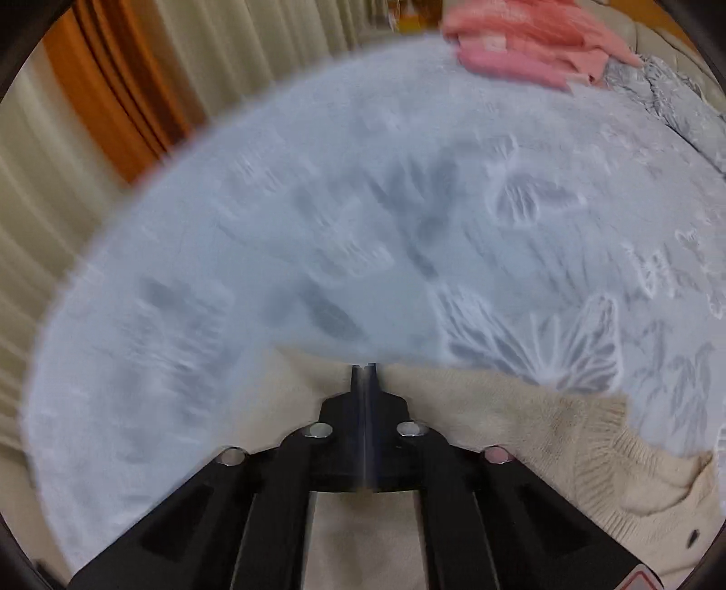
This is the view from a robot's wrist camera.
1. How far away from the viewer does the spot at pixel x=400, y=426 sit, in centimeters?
8.3 cm.
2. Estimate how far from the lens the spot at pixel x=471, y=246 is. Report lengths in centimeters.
17.4 cm.
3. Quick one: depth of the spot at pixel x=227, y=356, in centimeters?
16.0 cm.
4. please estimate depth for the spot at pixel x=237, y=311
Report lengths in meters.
0.174 m.
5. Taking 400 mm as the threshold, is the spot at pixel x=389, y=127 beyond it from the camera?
No.
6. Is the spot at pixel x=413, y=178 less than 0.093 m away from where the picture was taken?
No.
